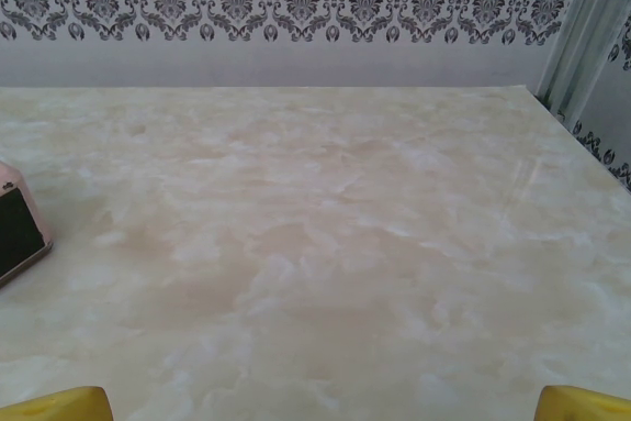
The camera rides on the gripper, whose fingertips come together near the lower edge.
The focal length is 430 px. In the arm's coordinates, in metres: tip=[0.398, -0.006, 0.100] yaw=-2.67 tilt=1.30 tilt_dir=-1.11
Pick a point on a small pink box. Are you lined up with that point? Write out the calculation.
Small pink box: pixel (4, 235)
Where the gripper would land if it went straight down: below the image
Error right in the image ≈ -0.155 m
Error up in the image ≈ 0.115 m
Image right, in the arm's axes = (cos(yaw), sin(yaw)) = (cos(-2.67), sin(-2.67)) = (-0.891, -0.454)
Image up, in the arm's axes = (-sin(yaw), cos(yaw)) = (0.454, -0.891)
Move = error right * image right + error up * image up = -0.155 * (-0.891, -0.454) + 0.115 * (0.454, -0.891) = (0.190, -0.032) m
New position = tip + move = (0.398, -0.006) + (0.190, -0.032) = (0.588, -0.038) m
Distance to move = sqrt(0.190^2 + (-0.032)^2) = 0.193 m
Lined up (within 0.02 m)? 0.193 >= 0.02, so no
